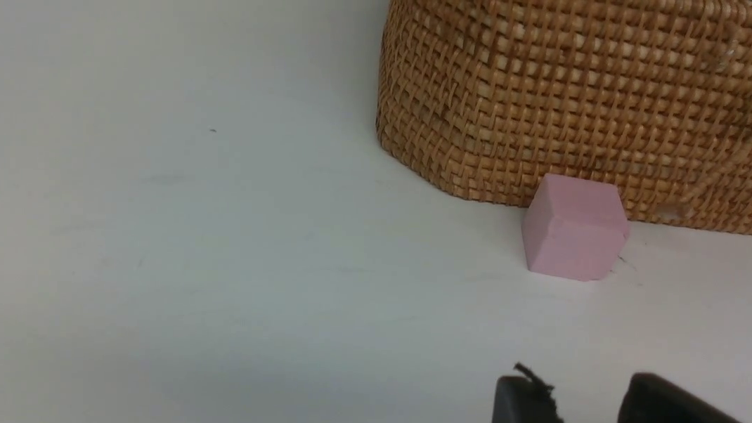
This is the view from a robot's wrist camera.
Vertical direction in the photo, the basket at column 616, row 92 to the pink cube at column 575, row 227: down.
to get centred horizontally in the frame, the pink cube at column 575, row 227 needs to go left.
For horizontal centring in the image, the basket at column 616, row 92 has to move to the left.
